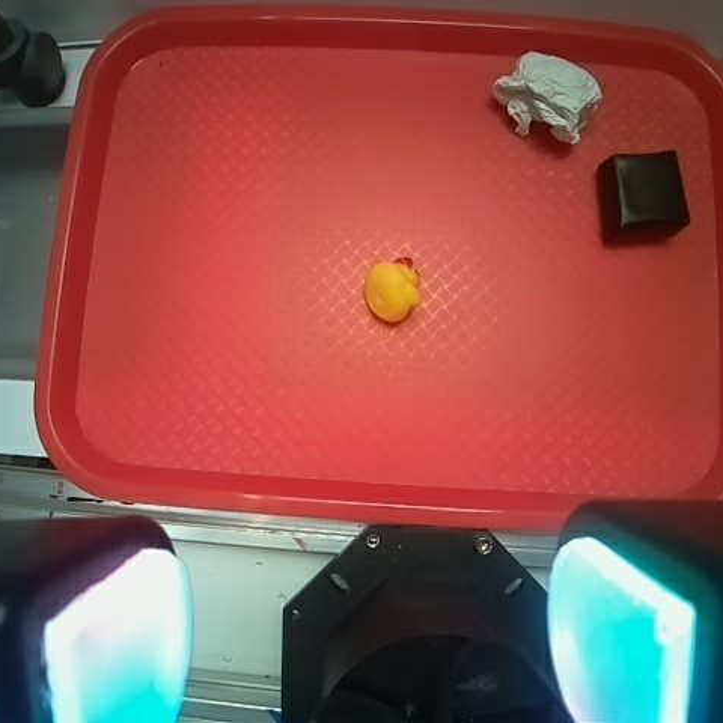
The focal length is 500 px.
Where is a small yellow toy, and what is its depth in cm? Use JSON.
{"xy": [393, 291], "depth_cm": 30.8}
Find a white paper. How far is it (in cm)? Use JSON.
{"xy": [549, 95], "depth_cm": 30.6}
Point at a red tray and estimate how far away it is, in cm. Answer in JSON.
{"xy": [121, 407], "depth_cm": 31.9}
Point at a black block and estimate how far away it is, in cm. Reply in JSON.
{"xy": [643, 196], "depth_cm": 30.1}
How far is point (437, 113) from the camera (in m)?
0.334
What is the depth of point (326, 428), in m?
0.314
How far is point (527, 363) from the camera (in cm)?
31.7
